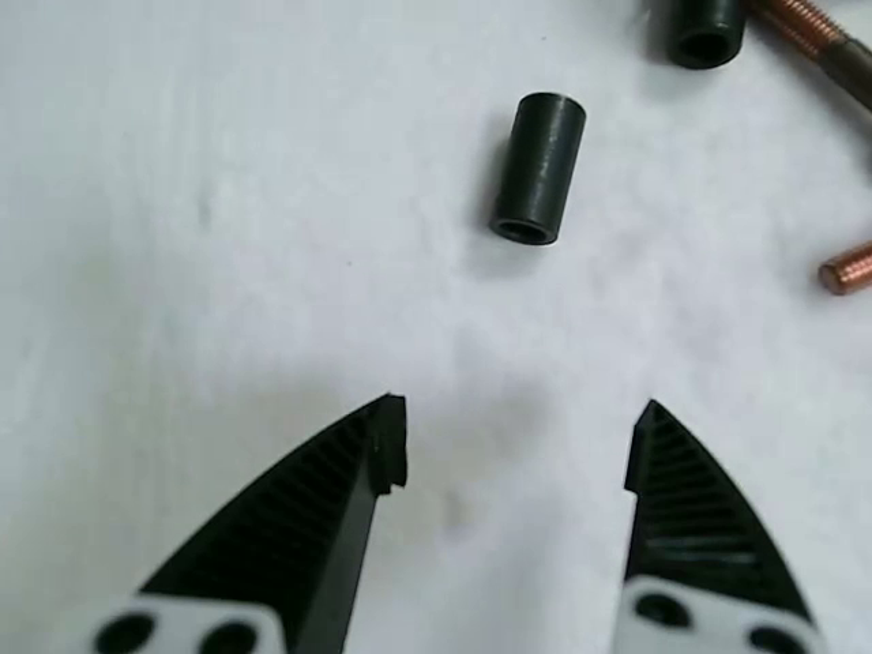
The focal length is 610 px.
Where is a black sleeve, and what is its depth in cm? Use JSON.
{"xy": [538, 166], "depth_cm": 15.5}
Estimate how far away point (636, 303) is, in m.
0.15
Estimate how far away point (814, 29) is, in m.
0.16
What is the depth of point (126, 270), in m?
0.18
